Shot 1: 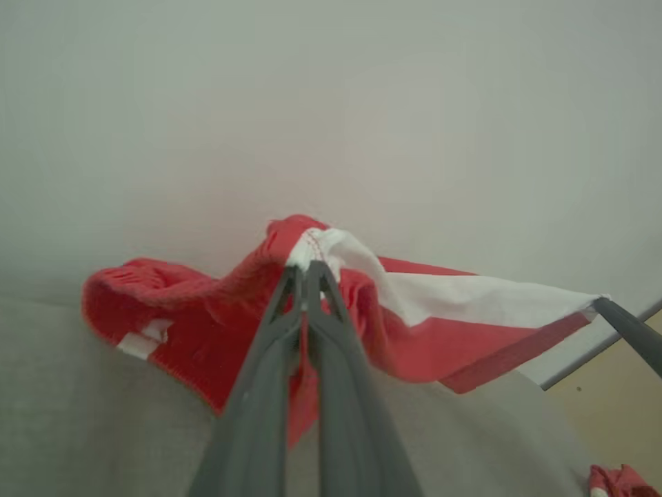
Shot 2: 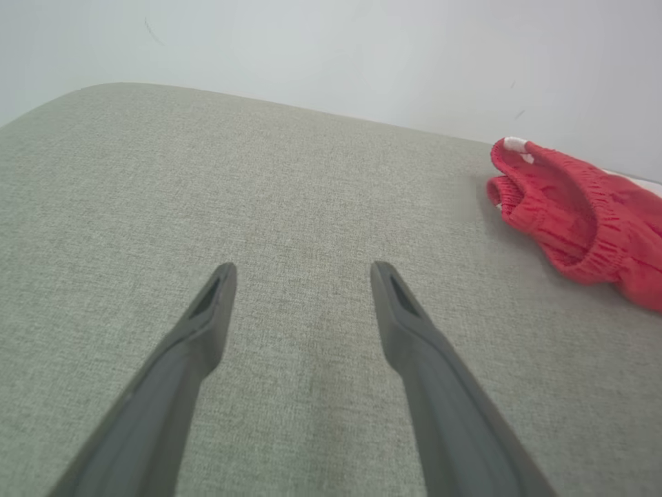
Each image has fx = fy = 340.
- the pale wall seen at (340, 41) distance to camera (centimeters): 49
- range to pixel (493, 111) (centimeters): 54
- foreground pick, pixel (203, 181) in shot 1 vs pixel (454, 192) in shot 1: pixel (203, 181) in shot 1
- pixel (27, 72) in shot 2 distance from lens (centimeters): 51
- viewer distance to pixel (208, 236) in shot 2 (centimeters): 20
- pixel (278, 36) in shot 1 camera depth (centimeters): 24
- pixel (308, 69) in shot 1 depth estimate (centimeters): 26
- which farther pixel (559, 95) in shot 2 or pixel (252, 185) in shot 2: pixel (559, 95) in shot 2
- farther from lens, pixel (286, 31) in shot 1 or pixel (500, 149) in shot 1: pixel (500, 149) in shot 1
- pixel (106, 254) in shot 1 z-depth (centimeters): 27
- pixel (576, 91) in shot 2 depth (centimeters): 52
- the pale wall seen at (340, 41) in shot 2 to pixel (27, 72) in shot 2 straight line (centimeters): 53
